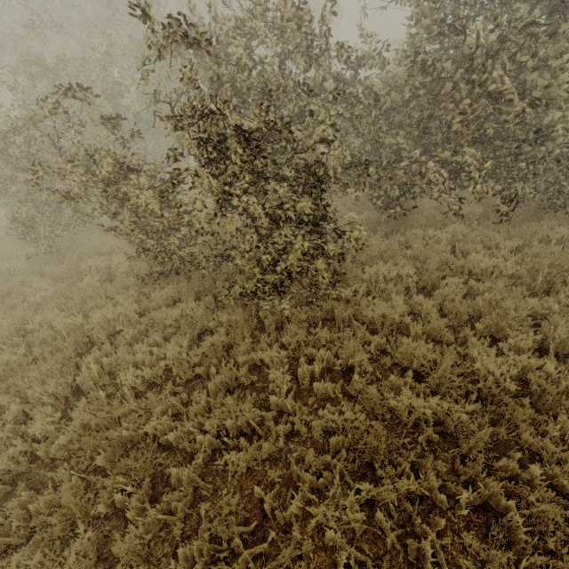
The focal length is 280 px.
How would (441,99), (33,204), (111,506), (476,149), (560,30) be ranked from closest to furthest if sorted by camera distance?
(111,506) → (560,30) → (476,149) → (441,99) → (33,204)

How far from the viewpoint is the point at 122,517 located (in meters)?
3.34

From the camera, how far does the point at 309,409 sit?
417 cm

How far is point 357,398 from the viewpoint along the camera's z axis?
3.92 metres

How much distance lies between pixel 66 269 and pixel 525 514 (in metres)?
10.1

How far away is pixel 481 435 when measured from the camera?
10.2ft

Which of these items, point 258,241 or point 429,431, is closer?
point 429,431

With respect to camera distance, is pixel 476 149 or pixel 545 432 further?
pixel 476 149

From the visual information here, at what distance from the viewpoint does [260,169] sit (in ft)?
12.1

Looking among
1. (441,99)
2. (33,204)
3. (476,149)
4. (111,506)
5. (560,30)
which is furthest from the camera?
(33,204)

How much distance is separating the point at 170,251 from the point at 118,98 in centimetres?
665

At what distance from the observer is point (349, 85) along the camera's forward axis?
6414 millimetres

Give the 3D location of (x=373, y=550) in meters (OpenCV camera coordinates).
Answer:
(0.91, 2.71, 2.89)

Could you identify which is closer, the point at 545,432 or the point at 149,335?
the point at 545,432

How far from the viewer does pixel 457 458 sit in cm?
336

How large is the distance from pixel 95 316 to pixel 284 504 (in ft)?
15.5

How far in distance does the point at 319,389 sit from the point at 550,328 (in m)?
3.98

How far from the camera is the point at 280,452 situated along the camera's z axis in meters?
3.74

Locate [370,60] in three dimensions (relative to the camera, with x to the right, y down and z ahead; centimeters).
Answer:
(172, -450, 570)

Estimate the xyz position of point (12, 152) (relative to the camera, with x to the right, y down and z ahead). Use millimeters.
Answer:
(-5941, -2879, 6203)

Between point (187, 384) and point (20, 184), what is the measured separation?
737 cm

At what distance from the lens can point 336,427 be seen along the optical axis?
12.6 ft

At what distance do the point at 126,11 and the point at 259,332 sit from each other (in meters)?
13.5
